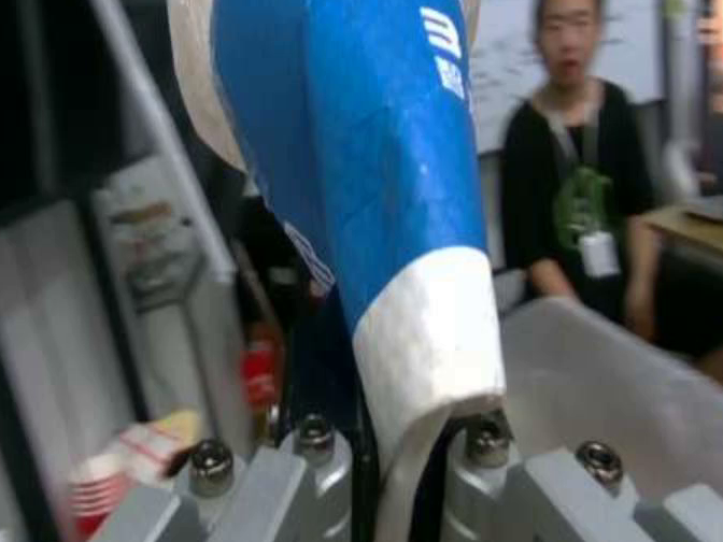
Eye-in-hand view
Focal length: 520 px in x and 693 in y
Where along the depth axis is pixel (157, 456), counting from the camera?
45.8 inches.
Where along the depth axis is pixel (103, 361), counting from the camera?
47.8 inches.
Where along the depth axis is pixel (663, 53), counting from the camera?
101.3 inches.
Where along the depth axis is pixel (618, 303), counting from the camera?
68.9 inches.
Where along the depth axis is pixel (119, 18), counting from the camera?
39.3 inches.
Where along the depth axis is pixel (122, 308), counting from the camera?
50.2 inches.
